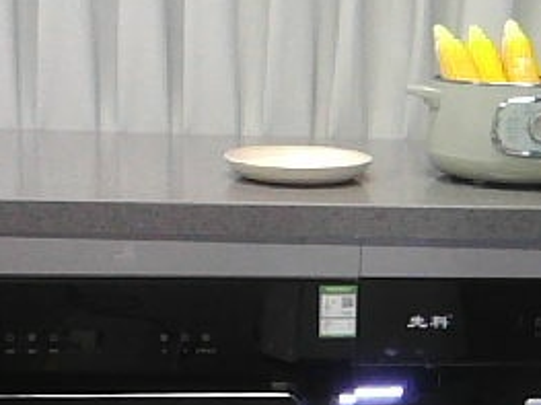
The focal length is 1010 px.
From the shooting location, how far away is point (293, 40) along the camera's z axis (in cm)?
176.5

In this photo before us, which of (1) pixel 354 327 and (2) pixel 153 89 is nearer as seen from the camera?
(1) pixel 354 327

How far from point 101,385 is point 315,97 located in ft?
2.507

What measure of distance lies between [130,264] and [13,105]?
71.5cm

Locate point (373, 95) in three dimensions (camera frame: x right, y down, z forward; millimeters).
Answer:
(183, -190, 1798)

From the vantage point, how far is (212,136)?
5.777 ft

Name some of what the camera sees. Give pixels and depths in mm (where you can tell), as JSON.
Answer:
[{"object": "speckled grey countertop", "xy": [25, 167]}, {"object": "shallow cream plate", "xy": [301, 163]}, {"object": "round sage-green pot", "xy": [521, 132], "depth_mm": 1250}]

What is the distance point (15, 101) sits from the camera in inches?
71.08

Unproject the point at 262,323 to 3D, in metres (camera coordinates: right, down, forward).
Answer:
(-0.009, 0.145, 1.209)

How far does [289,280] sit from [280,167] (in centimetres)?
15.1

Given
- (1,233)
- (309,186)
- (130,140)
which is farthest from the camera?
(130,140)

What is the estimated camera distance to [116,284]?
1.198 metres

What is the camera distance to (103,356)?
1212 mm

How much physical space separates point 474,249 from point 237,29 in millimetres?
751

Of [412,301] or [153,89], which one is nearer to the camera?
[412,301]

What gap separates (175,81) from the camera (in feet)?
5.958

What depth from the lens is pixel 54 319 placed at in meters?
1.203

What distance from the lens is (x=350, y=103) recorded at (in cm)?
176.6
